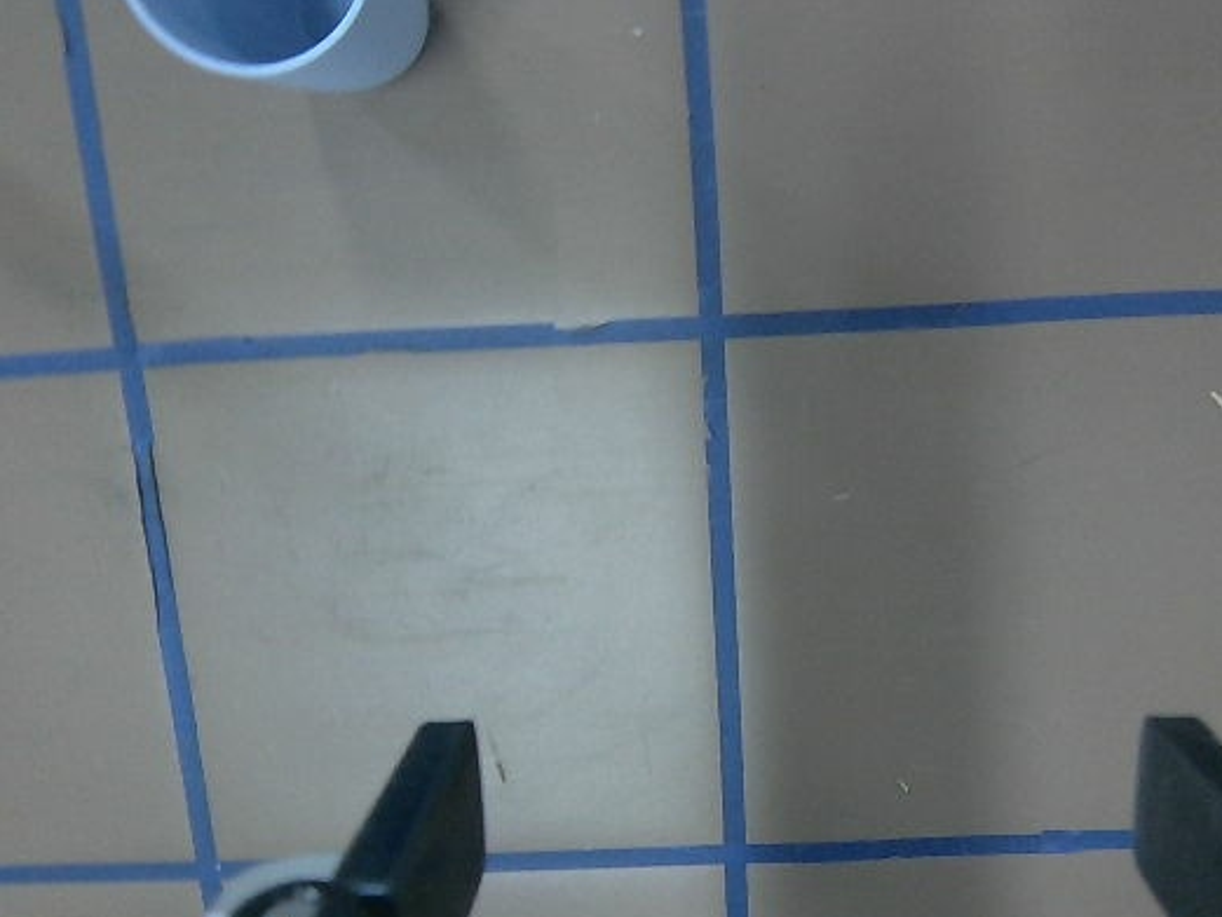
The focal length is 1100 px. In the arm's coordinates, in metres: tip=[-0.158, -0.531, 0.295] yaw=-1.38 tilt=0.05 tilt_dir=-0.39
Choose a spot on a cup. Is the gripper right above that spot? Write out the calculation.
Cup: pixel (303, 3)
Where the gripper would land: (754, 452)
Gap right in the image ≈ -0.171 m
Gap up in the image ≈ 0.179 m
Image right, in the arm's axes = (cos(yaw), sin(yaw)) = (cos(-1.38), sin(-1.38)) = (0.190, -0.982)
Image up, in the arm's axes = (-sin(yaw), cos(yaw)) = (0.982, 0.190)
Move = gap right × image right + gap up × image up = -0.171 × (0.190, -0.982) + 0.179 × (0.982, 0.190) = (0.143, 0.202) m
Goal = tip + move = (-0.158, -0.531) + (0.143, 0.202) = (-0.015, -0.329) m
Length of the move = √(0.143² + 0.202²) = 0.247 m
Lined up (within 0.02 m)? 0.247 ≥ 0.02, so no
